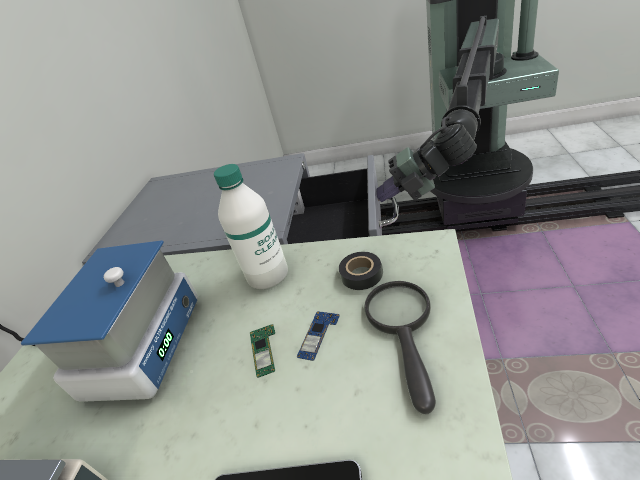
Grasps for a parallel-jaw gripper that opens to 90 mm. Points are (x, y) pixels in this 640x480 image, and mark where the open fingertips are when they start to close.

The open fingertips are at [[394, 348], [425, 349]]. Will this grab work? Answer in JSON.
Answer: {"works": true}

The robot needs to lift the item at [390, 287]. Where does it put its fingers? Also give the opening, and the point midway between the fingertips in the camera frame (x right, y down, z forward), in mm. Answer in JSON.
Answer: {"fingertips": [[363, 321], [435, 318]], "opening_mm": 90, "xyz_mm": [100, 102, 504]}

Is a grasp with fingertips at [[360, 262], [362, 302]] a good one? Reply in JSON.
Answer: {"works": false, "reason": "finger_hits_object"}

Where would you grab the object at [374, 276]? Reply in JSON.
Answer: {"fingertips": [[334, 278], [388, 267]]}

